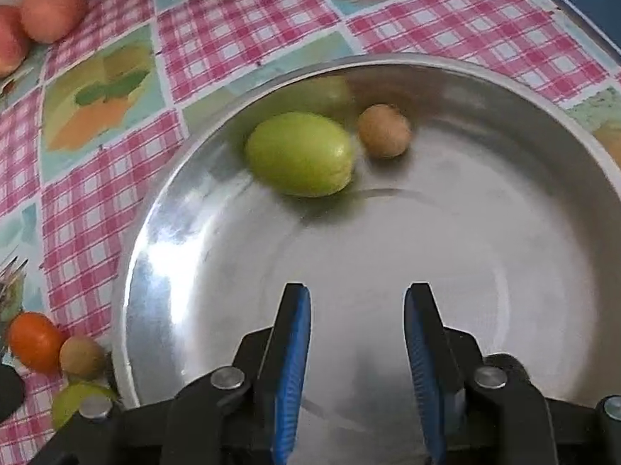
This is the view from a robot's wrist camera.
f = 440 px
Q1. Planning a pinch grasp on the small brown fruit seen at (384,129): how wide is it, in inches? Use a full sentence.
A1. The physical width of the small brown fruit seen at (384,129) comes out to 1.0in.

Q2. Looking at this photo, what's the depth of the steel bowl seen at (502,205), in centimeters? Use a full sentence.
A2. Along the camera's viewing axis, the steel bowl seen at (502,205) is 19.5cm out.

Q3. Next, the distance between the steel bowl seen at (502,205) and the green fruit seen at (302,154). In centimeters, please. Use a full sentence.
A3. Measured in 3D, the distance from the steel bowl seen at (502,205) to the green fruit seen at (302,154) is 9.5cm.

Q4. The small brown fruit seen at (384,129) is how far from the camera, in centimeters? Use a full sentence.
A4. From the lens, the small brown fruit seen at (384,129) is about 20.4cm away.

